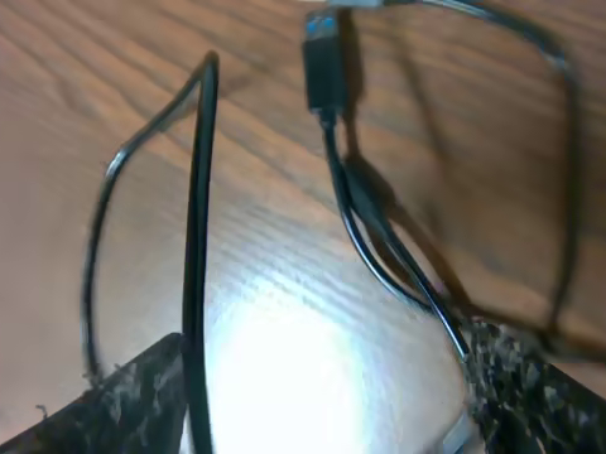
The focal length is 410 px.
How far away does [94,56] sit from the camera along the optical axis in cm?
20.6

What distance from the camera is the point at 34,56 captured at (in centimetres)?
21.9

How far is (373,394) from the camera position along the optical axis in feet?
0.54

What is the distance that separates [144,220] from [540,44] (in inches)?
7.13

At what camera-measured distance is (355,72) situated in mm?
162

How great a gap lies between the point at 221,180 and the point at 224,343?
0.07 m

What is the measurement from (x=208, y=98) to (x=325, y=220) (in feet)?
0.25

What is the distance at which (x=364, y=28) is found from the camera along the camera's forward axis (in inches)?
6.28

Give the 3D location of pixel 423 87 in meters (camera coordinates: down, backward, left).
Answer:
(-0.053, -0.153, -0.046)

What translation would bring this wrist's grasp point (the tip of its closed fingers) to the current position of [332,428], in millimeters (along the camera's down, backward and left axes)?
(51, -78, -9)

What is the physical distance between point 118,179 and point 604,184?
206 mm

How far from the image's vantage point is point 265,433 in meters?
0.18

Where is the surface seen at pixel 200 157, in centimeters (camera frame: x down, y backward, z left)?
(-3.2, -18.7, 4.6)

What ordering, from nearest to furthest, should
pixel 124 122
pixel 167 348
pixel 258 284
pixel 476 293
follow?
1. pixel 167 348
2. pixel 476 293
3. pixel 258 284
4. pixel 124 122

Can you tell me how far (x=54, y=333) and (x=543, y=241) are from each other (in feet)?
0.79

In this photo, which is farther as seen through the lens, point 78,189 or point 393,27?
point 78,189

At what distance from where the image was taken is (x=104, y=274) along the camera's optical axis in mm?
210

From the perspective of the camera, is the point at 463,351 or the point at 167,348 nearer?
the point at 167,348

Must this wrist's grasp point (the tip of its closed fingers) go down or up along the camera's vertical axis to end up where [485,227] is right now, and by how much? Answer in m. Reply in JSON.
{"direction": "up", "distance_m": 0.034}

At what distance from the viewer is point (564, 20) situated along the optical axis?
13.6 cm

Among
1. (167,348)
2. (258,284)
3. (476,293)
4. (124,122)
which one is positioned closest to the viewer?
(167,348)

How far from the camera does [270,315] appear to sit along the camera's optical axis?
18.0 cm

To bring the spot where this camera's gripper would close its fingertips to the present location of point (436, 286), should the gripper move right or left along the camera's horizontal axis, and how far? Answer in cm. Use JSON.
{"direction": "right", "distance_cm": 4.8}

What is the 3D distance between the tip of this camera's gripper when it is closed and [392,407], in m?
0.09

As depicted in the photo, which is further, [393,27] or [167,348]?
[393,27]

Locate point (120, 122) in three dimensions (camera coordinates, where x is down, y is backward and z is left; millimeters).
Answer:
(-51, -202, 89)
